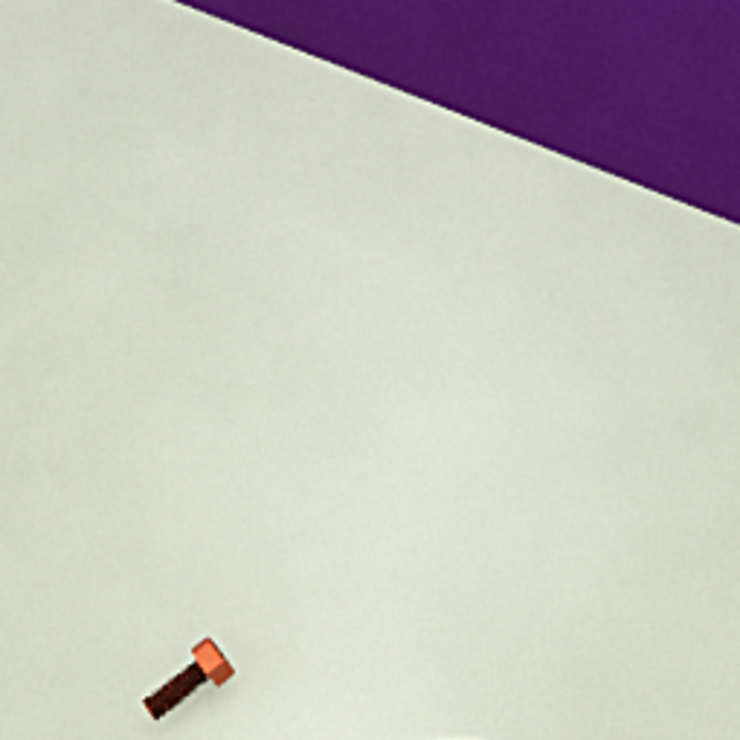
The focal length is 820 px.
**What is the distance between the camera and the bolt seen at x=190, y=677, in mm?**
About 226 millimeters from the camera.

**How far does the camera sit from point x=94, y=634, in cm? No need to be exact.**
Looks like 24 centimeters.

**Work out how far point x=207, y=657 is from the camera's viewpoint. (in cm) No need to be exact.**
About 22 centimeters.

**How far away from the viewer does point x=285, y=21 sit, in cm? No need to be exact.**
About 79 centimeters.

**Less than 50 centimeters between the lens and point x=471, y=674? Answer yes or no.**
Yes

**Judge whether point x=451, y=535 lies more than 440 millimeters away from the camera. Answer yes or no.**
No

